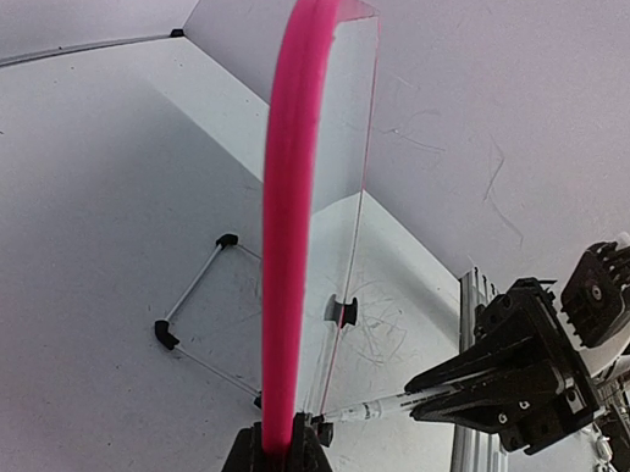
Can you see whether the spot at (459, 187) or the spot at (88, 212) is farther from the camera? Use a full sentence.
When the spot at (459, 187) and the spot at (88, 212) are compared by camera distance, the farther is the spot at (459, 187).

Can you see whether the spot at (175, 145) or the spot at (336, 437) is farther from the camera? Use a full sentence.
When the spot at (175, 145) and the spot at (336, 437) are compared by camera distance, the farther is the spot at (175, 145).

Can you see whether the spot at (87, 112) or the spot at (142, 353) is farther from the camera? Use a full sentence.
When the spot at (87, 112) and the spot at (142, 353) are compared by camera distance, the farther is the spot at (87, 112).

For this image, determine the depth of the spot at (497, 26). A rough figure will do. Use a full sentence.
In this image, the depth of the spot at (497, 26) is roughly 58 centimetres.

What distance is there between the spot at (88, 212) and the spot at (497, 26)? A rough figure will do. Use a full sentence.
The distance of the spot at (88, 212) from the spot at (497, 26) is about 65 centimetres.

Based on this photo, what's the distance between the spot at (87, 112) and the spot at (175, 145)? A rough figure will do. Use a full sentence.
The Euclidean distance from the spot at (87, 112) to the spot at (175, 145) measures 12 centimetres.

